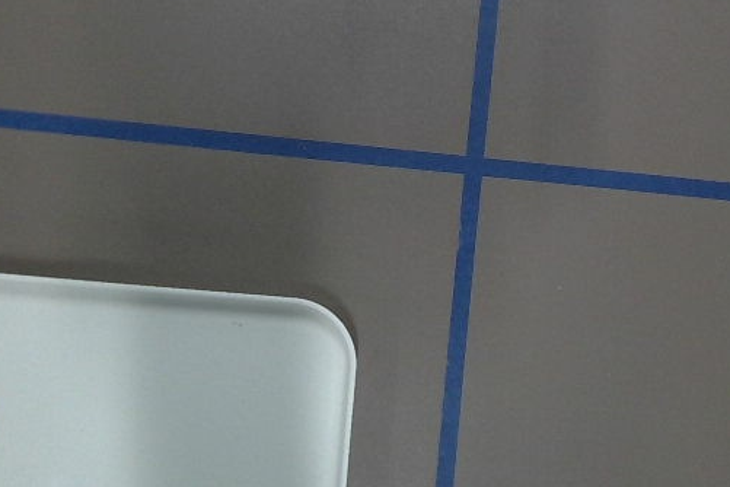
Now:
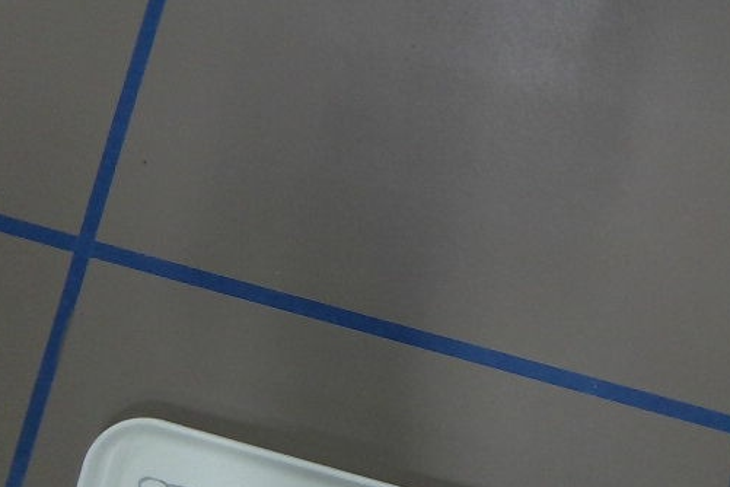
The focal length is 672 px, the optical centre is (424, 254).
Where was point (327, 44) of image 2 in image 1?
out of view
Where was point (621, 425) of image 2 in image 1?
[338, 182]
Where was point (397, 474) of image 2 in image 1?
[109, 274]
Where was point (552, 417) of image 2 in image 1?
[265, 186]
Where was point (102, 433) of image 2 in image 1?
out of view
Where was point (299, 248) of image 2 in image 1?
out of view
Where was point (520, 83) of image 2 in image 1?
out of view
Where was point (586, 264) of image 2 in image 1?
[273, 19]
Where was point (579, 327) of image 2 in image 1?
[277, 87]
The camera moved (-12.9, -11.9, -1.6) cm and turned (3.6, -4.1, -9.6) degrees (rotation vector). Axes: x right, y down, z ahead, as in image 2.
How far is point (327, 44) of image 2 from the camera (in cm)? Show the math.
In image 1: out of view, so can't triangulate
Depth by eye: about 39.9 cm
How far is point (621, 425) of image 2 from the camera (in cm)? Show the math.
In image 1: (338, 182)
Lens distortion: small
Corrected for the turn = (338, 182) rotated by (-3.6, 4.1, 9.6) degrees = (396, 215)
Disparity in x = 396 - 621 = -225 px
Pixels from centre = 396 - 424 = -28 px
Depth = (focal length * move right - pixels from centre * move ahead) / disparity = (672 * (-12.9) - (-28) * (-1.6)) / (-225) = (-8668.8 - 44.8) / (-225) = -8713.6 / (-225) = 38.7 cm
